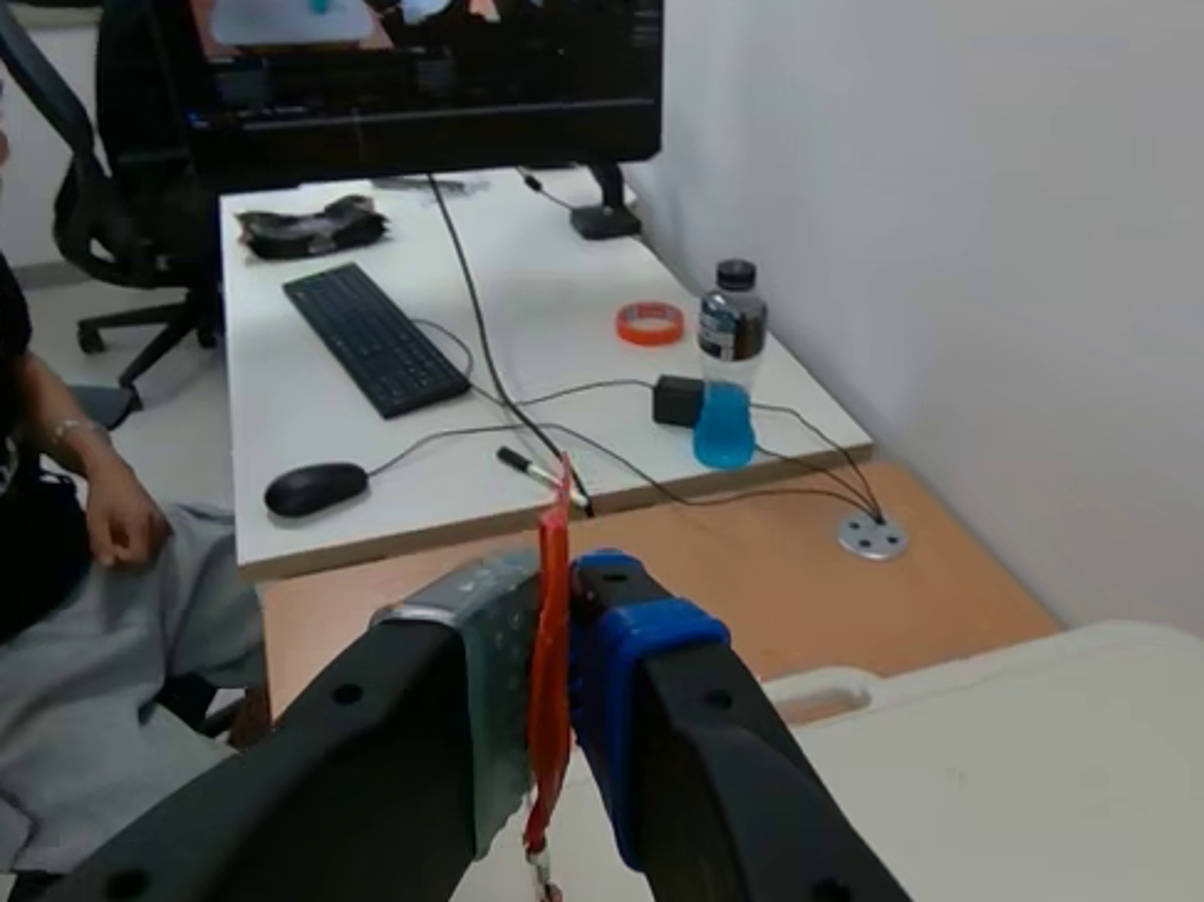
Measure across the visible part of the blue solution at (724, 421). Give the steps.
Real size: about 9.4 cm
Edges: (724, 382), (724, 467)
Size in pixels = 467 - 382 = 85 px
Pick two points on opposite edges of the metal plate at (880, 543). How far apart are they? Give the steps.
Real size: about 7.3 cm
Edges: (838, 528), (908, 547)
Size in pixels = sqrt((908 - 838)^2 + (547 - 528)^2) = 73 px
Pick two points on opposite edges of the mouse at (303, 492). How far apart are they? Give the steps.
Real size: about 10.5 cm
Edges: (266, 505), (365, 472)
Size in pixels = sqrt((365 - 266)^2 + (505 - 472)^2) = 104 px
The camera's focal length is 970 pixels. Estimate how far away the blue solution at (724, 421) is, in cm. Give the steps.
Distance from the camera = focal length * real size / size in pixels = 970 * 9.4 / 85 = 107.3 cm
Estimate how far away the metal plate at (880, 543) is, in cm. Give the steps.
Distance from the camera = focal length * real size / size in pixels = 970 * 7.3 / 73 = 97.0 cm
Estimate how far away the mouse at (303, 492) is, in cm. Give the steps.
Distance from the camera = focal length * real size / size in pixels = 970 * 10.5 / 104 = 97.9 cm
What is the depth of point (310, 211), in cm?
158.2
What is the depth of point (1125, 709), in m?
0.536
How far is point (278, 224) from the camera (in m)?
1.515
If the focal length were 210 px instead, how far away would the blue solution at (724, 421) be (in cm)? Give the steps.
Distance from the camera = focal length * real size / size in pixels = 210 * 9.4 / 85 = 23.2 cm
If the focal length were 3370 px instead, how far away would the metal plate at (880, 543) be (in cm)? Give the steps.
Distance from the camera = focal length * real size / size in pixels = 3370 * 7.3 / 73 = 337.0 cm
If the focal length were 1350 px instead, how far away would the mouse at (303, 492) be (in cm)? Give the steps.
Distance from the camera = focal length * real size / size in pixels = 1350 * 10.5 / 104 = 136.3 cm
